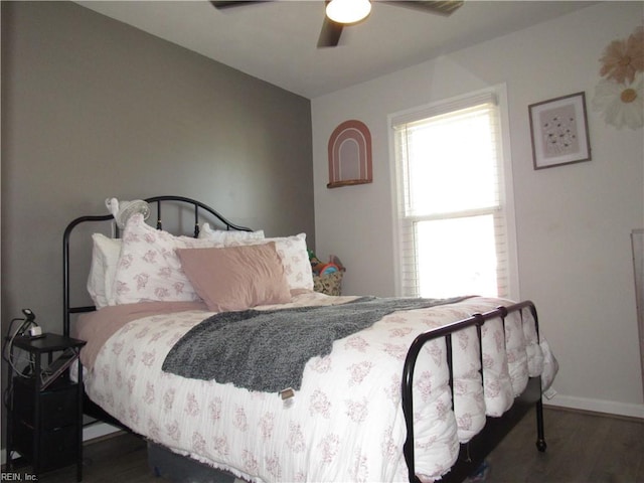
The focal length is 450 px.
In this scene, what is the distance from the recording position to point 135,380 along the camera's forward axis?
1697mm

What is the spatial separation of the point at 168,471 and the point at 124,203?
143 cm

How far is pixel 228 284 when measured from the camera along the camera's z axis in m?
2.21

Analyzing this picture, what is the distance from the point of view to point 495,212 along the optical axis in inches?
123

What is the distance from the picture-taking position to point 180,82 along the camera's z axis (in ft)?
10.2

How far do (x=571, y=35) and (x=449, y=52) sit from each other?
0.81 m

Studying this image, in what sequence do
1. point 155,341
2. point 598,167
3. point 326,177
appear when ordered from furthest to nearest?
point 326,177
point 598,167
point 155,341

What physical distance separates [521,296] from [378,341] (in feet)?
6.77

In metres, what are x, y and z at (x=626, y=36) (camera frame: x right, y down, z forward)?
(1.82, -1.22, 2.66)

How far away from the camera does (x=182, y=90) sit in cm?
312

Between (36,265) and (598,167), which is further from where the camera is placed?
(598,167)

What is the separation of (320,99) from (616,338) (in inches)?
118

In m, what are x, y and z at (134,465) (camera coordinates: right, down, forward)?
(-0.89, 1.06, 2.11)

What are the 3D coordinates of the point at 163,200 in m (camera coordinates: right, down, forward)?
(-1.03, -0.26, 2.88)

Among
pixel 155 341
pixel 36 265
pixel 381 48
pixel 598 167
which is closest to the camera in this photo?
pixel 155 341

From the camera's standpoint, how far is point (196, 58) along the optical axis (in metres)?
3.23

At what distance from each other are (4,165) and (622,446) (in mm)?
3353

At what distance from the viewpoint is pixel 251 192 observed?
3564 millimetres

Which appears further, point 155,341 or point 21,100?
point 21,100

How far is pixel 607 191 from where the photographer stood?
106 inches

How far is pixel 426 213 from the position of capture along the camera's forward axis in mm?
3471

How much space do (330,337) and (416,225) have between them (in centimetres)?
237

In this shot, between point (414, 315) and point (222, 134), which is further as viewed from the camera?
point (222, 134)
